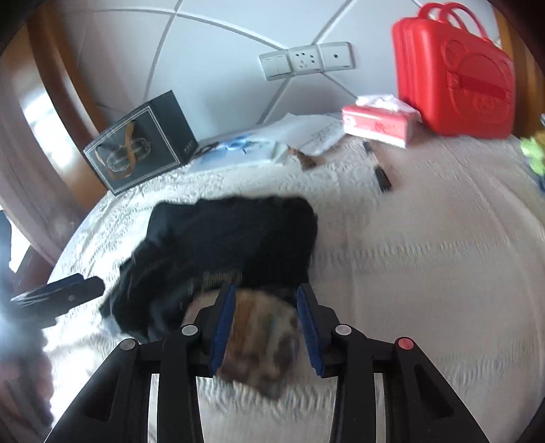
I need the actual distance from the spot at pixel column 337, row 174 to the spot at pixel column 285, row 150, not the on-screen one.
About 12.2 cm.
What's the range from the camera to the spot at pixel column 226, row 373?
Estimated at 13.1 cm.
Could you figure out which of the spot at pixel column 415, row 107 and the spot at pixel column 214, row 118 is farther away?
The spot at pixel column 214, row 118, I'd say.
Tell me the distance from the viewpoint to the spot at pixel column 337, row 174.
The depth is 28.0 cm.
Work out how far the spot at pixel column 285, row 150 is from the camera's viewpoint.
36.2 cm.
